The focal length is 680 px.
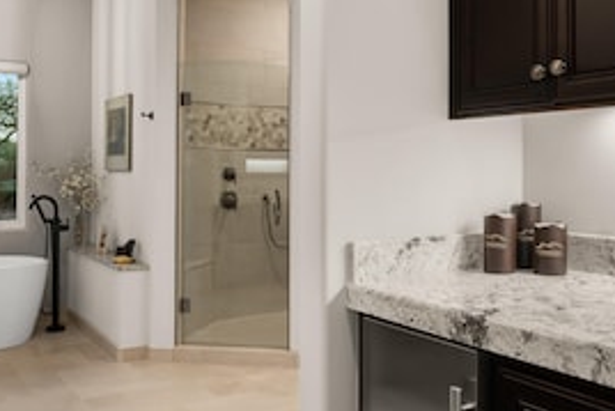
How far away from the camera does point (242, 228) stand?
4.76 meters

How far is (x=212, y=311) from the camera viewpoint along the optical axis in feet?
15.5

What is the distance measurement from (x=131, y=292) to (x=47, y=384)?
2.42 feet

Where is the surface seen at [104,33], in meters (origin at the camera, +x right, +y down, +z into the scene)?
(-1.65, -1.43, 5.64)

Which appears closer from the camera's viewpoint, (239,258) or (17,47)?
(239,258)

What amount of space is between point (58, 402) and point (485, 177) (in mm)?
2836

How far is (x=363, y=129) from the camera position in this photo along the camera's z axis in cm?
179

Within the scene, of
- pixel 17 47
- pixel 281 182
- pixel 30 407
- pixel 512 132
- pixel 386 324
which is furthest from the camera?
pixel 17 47

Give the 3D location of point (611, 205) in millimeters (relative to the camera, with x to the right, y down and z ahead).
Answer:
(851, -3, 1853)

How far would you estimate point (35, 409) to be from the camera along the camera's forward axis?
3743 mm

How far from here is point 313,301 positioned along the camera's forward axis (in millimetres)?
1823

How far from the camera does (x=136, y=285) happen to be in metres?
4.61

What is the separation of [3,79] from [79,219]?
4.24 ft

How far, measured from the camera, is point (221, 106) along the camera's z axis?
15.4ft

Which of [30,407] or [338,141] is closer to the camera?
[338,141]

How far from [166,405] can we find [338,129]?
252cm

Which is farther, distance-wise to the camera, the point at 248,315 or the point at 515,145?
the point at 248,315

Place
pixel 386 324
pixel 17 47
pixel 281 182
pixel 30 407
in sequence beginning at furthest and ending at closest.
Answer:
pixel 17 47 → pixel 281 182 → pixel 30 407 → pixel 386 324

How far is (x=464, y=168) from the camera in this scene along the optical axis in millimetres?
1968

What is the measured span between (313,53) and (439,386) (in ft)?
2.92

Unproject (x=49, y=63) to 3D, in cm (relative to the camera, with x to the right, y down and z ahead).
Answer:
(-215, -121, 583)

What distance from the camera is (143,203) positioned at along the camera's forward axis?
15.7 ft

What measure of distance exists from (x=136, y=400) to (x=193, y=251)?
3.73 feet
